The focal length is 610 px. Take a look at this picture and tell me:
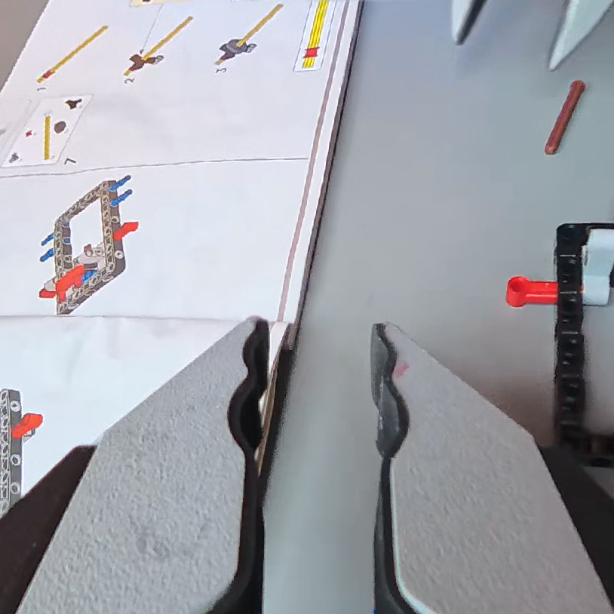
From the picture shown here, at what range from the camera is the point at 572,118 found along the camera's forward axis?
0.843 ft

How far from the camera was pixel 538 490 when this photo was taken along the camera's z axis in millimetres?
83

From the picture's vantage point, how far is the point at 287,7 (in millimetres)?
347

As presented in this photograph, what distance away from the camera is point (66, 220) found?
27.7cm

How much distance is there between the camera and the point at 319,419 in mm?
196
